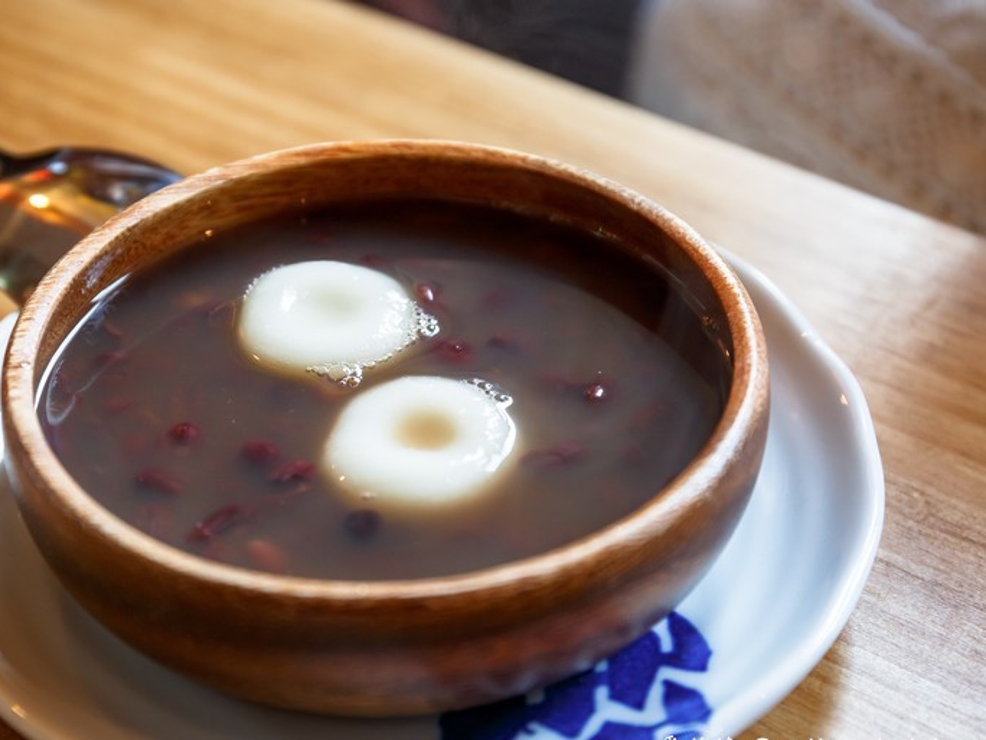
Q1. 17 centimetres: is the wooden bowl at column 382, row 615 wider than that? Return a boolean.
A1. False

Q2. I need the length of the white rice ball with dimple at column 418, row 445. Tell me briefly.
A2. It measures roughly 3.8 centimetres.

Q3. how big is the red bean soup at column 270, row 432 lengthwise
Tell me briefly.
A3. That's around 13.9 centimetres.

